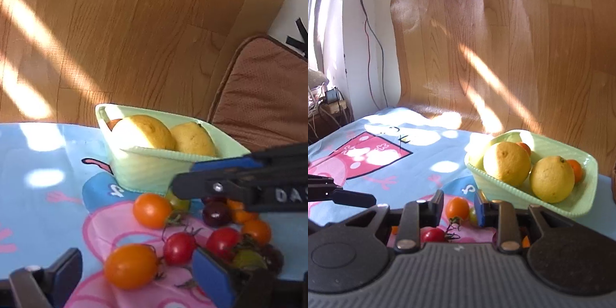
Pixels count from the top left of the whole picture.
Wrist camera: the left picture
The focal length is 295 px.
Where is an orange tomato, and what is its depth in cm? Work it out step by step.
Position in the image: (131, 266)
Edges: (104, 274), (160, 260)
Size in pixels = √((160 − 104)² + (274 − 260)²) = 58 px
Actual size ≈ 3.7 cm
Depth = focal length × actual size / size in pixels = 295 × 3.7 / 58 = 18.8 cm
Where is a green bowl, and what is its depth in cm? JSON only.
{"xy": [146, 166], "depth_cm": 27.7}
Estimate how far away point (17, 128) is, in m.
0.364
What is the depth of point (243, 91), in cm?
52.8
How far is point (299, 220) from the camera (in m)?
0.328
